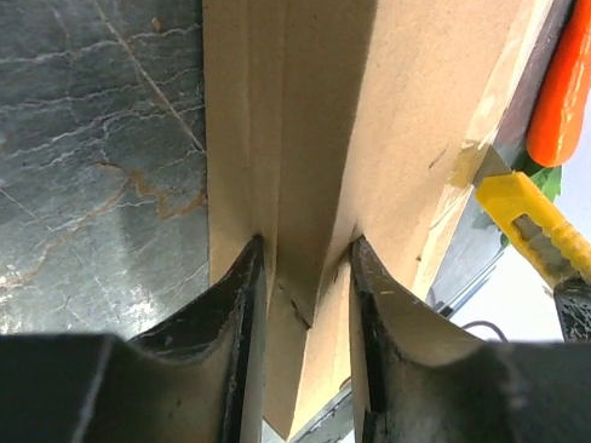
1. How far to the left or right of where the gripper is pointing is the yellow utility knife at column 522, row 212? Round it.
The side offset from the fingertips to the yellow utility knife works out to 8 centimeters to the right.
2. How far to the left or right of where the gripper is pointing is the carrot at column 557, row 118? Round it.
The side offset from the fingertips to the carrot works out to 21 centimeters to the right.
3. How far to the left or right of where the gripper is pointing is the cardboard box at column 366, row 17? Round it.
The side offset from the fingertips to the cardboard box works out to 1 centimeter to the right.
4. Is the yellow utility knife still farther away than 3.1 centimeters along the line the tool tip is pointing?
no
5. fingertips to the carrot, forward component along the tool axis only? Round it.
Counting only the direction the gripper points, the carrot is ahead of the jaw tips by 22 centimeters.
